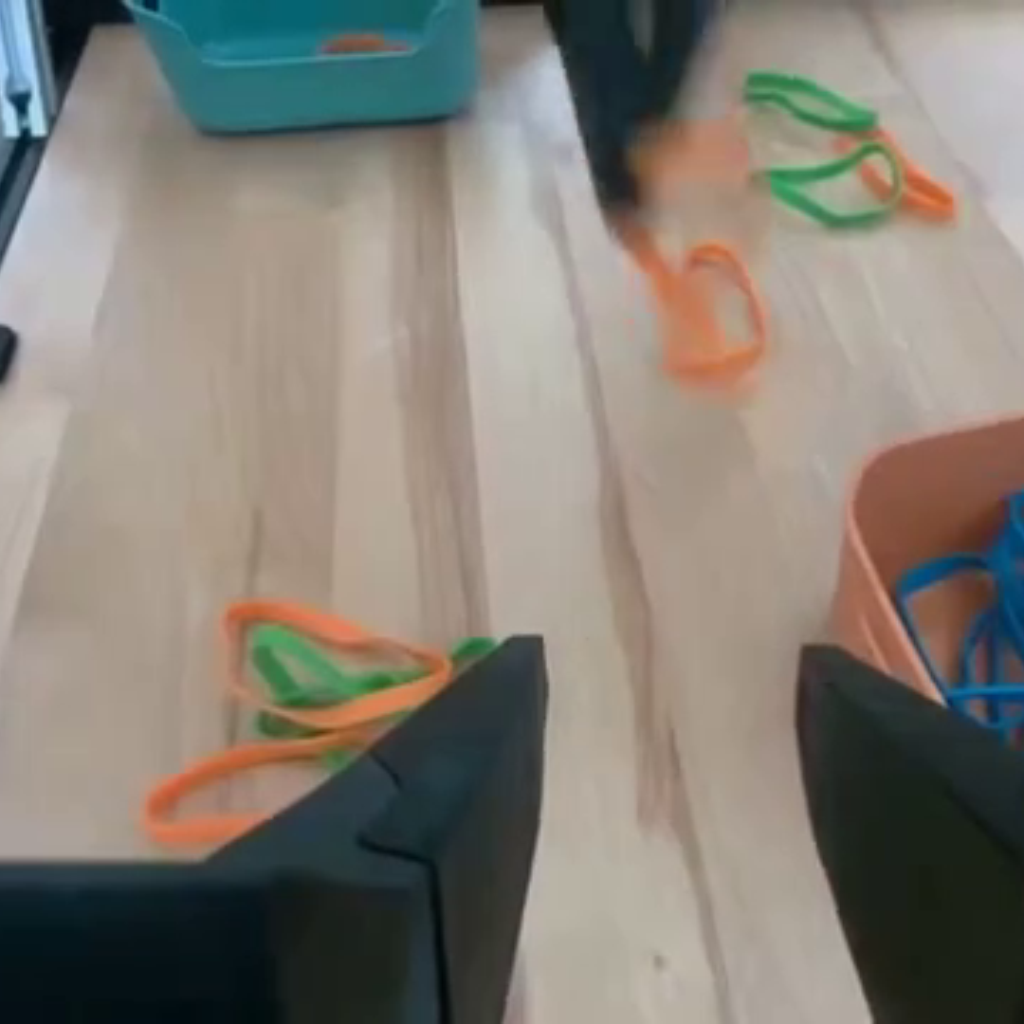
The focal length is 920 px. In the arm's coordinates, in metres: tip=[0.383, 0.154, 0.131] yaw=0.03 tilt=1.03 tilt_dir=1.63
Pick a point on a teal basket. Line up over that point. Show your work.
Teal basket: pixel (257, 81)
Going straight down, the gripper lands at: (669, 957)
Offset right in the image ≈ -0.165 m
Offset up in the image ≈ 0.344 m
Image right, in the arm's axes = (cos(yaw), sin(yaw)) = (cos(0.03), sin(0.03)) = (1.000, 0.030)
Image up, in the arm's axes = (-sin(yaw), cos(yaw)) = (-0.030, 1.000)
Move = offset right × image right + offset up × image up = -0.165 × (1.000, 0.030) + 0.344 × (-0.030, 1.000) = (-0.175, 0.339) m
Goal = tip + move = (0.383, 0.154) + (-0.175, 0.339) = (0.208, 0.493) m
Distance to move = √((-0.175)² + 0.339²) = 0.382 m
Already lined up (within 0.02 m)? 0.382 ≥ 0.02, so no
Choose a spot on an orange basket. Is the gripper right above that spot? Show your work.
Orange basket: pixel (925, 507)
Going straight down, the gripper lands at: (669, 957)
Offset right in the image ≈ 0.077 m
Offset up in the image ≈ 0.112 m
Image right, in the arm's axes = (cos(yaw), sin(yaw)) = (cos(0.03), sin(0.03)) = (1.000, 0.030)
Image up, in the arm's axes = (-sin(yaw), cos(yaw)) = (-0.030, 1.000)
Move = offset right × image right + offset up × image up = 0.077 × (1.000, 0.030) + 0.112 × (-0.030, 1.000) = (0.074, 0.114) m
Goal = tip + move = (0.383, 0.154) + (0.074, 0.114) = (0.457, 0.268) m
Distance to move = √(0.074² + 0.114²) = 0.136 m
Lined up (within 0.02 m)? 0.136 ≥ 0.02, so no
